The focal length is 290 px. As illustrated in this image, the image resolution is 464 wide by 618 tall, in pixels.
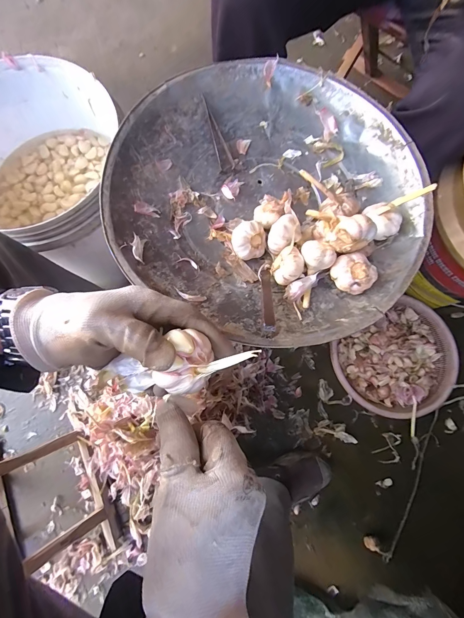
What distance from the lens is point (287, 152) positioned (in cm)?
43.5

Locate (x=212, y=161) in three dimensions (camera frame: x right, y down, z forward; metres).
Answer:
(-0.029, -0.219, 0.428)

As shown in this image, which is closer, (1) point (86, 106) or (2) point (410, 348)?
(1) point (86, 106)

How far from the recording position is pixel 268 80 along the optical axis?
1.389 ft

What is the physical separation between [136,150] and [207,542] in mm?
429

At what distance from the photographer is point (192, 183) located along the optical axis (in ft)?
1.36

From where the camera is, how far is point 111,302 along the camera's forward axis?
0.23 m

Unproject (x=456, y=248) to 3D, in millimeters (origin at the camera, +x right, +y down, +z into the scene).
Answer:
(364, -98, 468)

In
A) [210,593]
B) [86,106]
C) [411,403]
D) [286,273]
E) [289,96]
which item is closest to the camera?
[210,593]

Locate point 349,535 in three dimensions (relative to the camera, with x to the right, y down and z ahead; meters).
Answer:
(0.260, 0.502, 0.639)

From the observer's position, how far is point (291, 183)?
1.394 ft

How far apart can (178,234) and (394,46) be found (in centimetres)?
106.1

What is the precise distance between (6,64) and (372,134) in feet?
1.90

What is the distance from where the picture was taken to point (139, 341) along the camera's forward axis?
217mm

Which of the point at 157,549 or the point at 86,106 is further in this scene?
the point at 86,106

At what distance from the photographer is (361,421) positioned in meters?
0.68

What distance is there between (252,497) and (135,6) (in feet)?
4.20

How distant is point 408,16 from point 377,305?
1.677ft

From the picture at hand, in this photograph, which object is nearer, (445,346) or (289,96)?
(289,96)

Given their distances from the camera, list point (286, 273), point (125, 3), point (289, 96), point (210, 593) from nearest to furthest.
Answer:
point (210, 593) < point (286, 273) < point (289, 96) < point (125, 3)

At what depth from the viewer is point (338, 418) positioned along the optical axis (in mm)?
681

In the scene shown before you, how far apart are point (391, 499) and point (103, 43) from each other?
1524mm

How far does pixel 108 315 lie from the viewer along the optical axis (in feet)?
0.71
